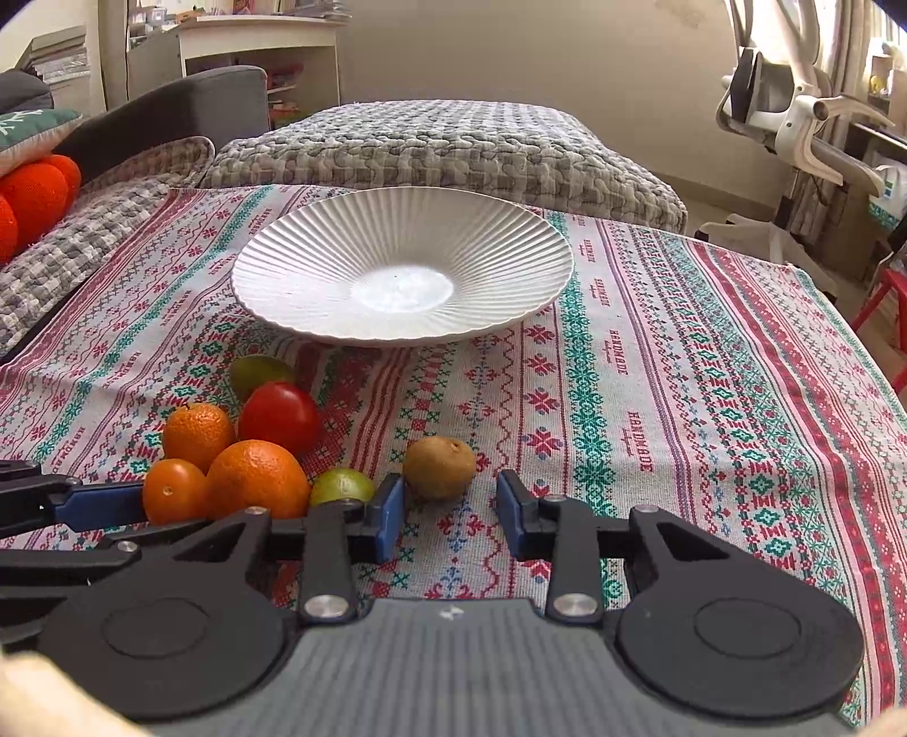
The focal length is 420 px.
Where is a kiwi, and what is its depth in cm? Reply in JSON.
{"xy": [439, 467], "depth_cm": 15.2}
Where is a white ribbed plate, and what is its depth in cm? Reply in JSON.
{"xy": [272, 254], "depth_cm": 25.2}
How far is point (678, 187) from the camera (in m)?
1.608
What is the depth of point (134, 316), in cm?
26.2
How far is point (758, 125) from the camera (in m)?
0.749
